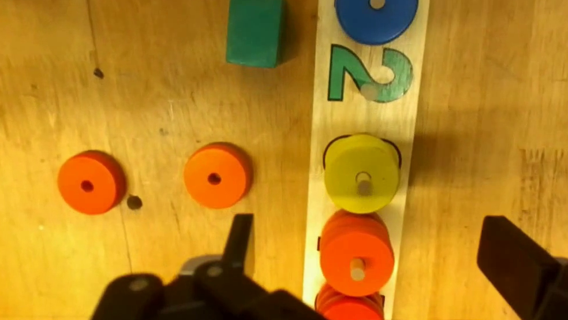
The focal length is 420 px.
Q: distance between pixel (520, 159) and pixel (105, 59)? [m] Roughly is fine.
0.23 m.
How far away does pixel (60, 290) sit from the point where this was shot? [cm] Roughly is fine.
28 cm.
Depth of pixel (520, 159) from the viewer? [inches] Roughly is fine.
9 in.
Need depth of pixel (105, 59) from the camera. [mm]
233 mm.
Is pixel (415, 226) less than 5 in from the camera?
No.
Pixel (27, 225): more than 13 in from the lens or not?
No.
